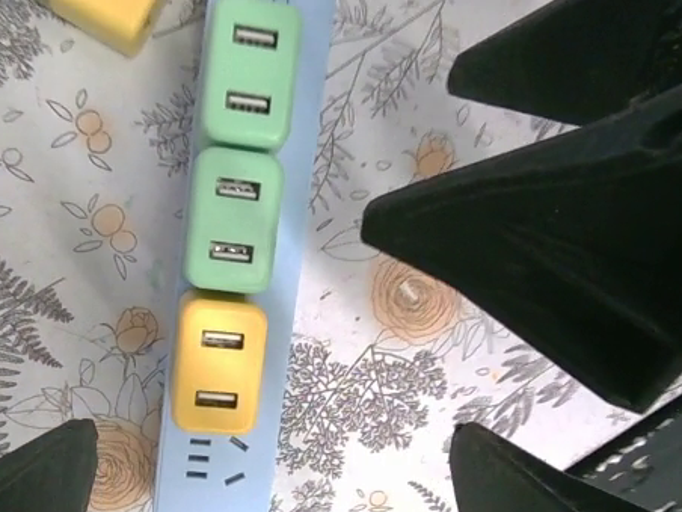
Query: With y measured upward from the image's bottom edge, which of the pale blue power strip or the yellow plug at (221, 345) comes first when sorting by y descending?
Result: the yellow plug
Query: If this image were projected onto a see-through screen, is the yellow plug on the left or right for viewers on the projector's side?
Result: left
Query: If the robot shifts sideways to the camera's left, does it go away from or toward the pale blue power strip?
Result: toward
